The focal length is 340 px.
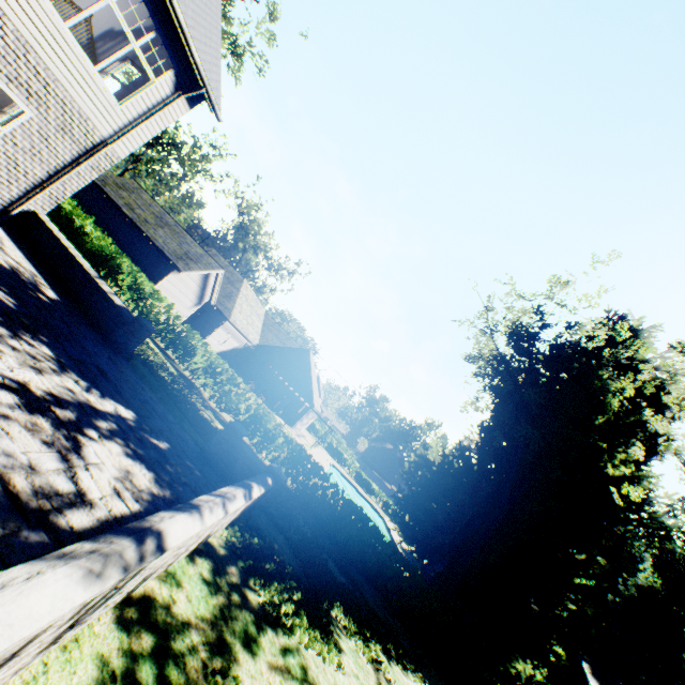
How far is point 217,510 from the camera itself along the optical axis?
4.25 meters

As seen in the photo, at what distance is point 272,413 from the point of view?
16812mm

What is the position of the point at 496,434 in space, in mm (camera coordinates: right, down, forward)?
(8072, 4809, 18000)

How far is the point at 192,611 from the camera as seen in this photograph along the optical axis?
3.94 meters

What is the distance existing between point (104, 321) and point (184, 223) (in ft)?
225

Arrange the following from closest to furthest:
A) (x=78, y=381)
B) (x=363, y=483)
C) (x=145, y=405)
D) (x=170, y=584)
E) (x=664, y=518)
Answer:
(x=170, y=584) < (x=78, y=381) < (x=145, y=405) < (x=664, y=518) < (x=363, y=483)

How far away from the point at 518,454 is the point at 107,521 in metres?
20.8

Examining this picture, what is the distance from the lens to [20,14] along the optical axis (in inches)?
274

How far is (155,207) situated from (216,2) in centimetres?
1730

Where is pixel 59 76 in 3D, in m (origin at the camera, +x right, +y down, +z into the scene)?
(-6.64, -6.24, 8.03)

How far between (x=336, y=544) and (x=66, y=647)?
14264mm

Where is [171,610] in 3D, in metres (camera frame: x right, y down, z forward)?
(-1.85, 2.90, 3.71)

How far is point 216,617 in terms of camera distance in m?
4.19

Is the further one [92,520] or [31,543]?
[92,520]

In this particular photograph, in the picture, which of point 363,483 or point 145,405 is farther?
point 363,483

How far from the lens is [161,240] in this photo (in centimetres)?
2341

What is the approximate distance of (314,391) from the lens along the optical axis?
135 ft

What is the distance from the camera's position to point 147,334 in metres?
8.73

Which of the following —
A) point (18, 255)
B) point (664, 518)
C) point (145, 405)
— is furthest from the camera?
point (664, 518)

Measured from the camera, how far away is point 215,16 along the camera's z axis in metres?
11.9

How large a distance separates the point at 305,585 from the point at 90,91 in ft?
41.4

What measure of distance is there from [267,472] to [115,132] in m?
10.2

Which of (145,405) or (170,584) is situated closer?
(170,584)
